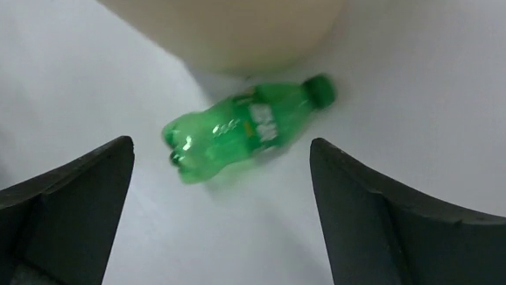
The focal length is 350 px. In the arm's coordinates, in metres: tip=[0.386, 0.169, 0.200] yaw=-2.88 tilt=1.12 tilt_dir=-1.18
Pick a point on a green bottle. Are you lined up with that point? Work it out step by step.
Green bottle: at (254, 121)
Spot straight below the gripper: (278, 164)
Offset right in the image ≈ -0.012 m
Offset up in the image ≈ 0.032 m
Image right, in the arm's axes = (cos(yaw), sin(yaw)) = (cos(-2.88), sin(-2.88)) = (-0.966, -0.259)
Image up, in the arm's axes = (-sin(yaw), cos(yaw)) = (0.259, -0.966)
Move = offset right · image right + offset up · image up = -0.012 · (-0.966, -0.259) + 0.032 · (0.259, -0.966) = (0.020, -0.028) m
New position = tip + move = (0.386, 0.169) + (0.020, -0.028) = (0.406, 0.141) m
Length of the move = √(0.020² + (-0.028)²) = 0.034 m
Lined up (within 0.02 m)? 0.034 ≥ 0.02, so no
